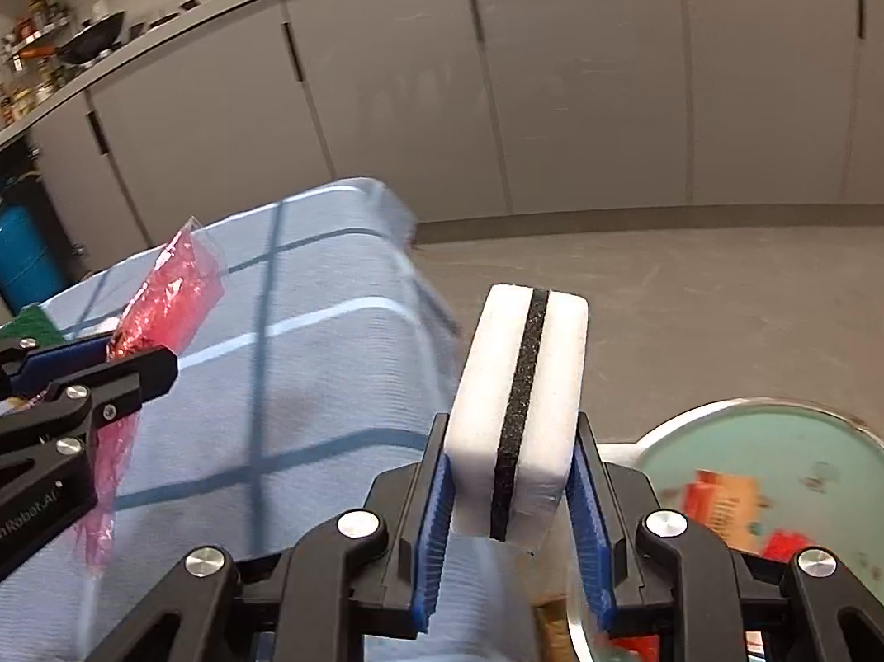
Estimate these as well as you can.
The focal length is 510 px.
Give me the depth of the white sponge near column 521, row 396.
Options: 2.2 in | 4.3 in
4.3 in
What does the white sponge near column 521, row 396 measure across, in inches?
1.0 in
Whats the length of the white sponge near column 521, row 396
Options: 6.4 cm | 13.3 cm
6.4 cm
